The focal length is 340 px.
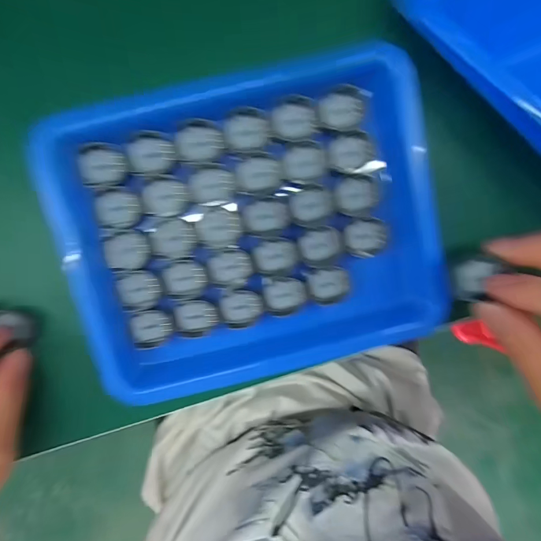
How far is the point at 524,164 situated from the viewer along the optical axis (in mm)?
227

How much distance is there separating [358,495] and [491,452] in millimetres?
1100

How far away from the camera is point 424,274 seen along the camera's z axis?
0.212 m

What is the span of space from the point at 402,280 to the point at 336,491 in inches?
6.10

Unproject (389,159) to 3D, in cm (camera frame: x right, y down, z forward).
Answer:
(7.3, -6.8, 20.6)

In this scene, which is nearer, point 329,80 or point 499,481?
point 329,80

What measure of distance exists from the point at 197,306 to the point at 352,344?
0.109 m

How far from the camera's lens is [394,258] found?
21.7 cm

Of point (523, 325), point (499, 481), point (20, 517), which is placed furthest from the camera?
point (499, 481)

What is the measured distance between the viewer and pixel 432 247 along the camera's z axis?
210 mm

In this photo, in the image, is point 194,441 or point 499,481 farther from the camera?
point 499,481

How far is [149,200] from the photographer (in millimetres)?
208

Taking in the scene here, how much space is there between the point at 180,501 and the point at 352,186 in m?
0.325

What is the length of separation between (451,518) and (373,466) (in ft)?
0.188

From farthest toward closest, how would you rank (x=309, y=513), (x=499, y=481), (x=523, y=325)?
(x=499, y=481)
(x=309, y=513)
(x=523, y=325)

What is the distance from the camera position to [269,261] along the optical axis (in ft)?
0.716

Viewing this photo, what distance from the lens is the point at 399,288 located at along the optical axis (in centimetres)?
22.0

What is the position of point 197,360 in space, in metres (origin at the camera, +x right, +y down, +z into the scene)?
(-0.047, 0.058, 0.218)

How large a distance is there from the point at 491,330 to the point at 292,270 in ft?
0.386

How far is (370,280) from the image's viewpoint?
223mm

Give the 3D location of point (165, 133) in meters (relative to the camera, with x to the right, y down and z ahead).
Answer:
(-0.062, -0.081, 0.200)

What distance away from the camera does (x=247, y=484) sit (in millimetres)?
253
